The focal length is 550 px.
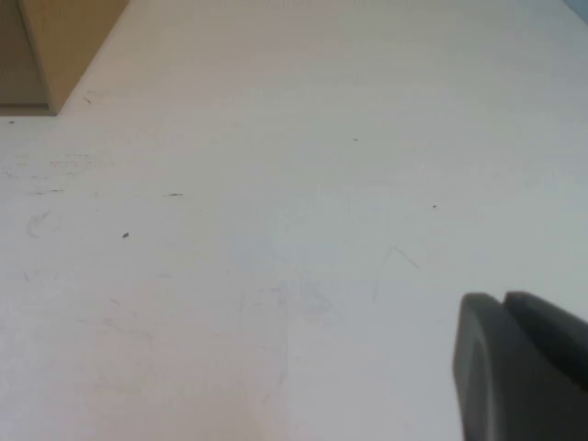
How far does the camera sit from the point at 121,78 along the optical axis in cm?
49.6

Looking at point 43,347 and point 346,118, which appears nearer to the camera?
point 43,347

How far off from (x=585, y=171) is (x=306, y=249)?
0.688 feet

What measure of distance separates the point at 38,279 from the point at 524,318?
0.277m

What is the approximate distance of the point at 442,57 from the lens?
0.529 m

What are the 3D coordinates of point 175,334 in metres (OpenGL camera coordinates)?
(-0.056, -0.055, -0.280)

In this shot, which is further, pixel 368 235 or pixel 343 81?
pixel 343 81

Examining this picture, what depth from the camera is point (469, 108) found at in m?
0.454

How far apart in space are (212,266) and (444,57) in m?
0.340

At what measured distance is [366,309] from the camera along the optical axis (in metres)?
0.292

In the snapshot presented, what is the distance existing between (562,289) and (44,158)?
0.346 metres

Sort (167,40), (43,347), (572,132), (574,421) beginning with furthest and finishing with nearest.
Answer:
(167,40) → (572,132) → (43,347) → (574,421)

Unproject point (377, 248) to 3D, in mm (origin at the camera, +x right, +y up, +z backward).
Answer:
(54, -13, -328)

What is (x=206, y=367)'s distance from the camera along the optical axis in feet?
0.871

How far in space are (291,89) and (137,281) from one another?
0.805ft

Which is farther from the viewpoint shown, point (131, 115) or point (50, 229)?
point (131, 115)

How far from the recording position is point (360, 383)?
0.258 metres

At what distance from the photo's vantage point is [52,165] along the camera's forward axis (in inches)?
15.46

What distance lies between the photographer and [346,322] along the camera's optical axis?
28.5cm

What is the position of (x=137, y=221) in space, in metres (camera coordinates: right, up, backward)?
(-0.093, 0.003, -0.347)

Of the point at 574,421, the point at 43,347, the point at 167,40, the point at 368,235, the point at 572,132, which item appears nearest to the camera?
the point at 574,421

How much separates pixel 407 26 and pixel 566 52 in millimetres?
156

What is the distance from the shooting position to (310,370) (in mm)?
264
